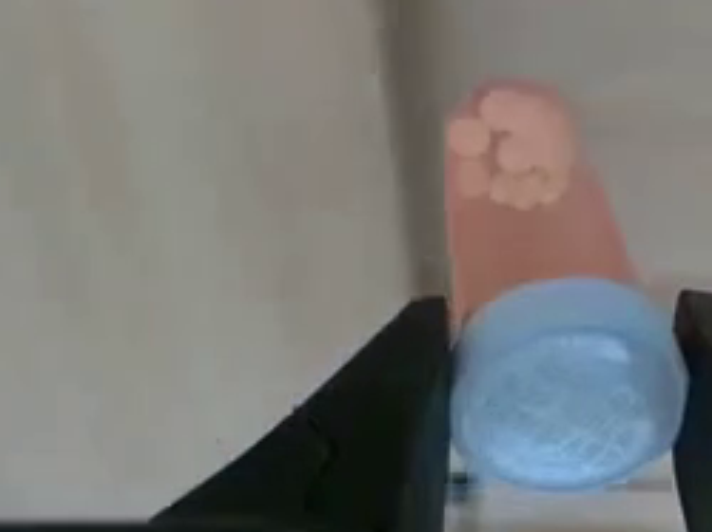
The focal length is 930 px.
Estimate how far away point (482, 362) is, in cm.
9.0
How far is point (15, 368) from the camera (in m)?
0.233
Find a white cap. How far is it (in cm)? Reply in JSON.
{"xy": [568, 394], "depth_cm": 9.0}
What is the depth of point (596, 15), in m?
0.219
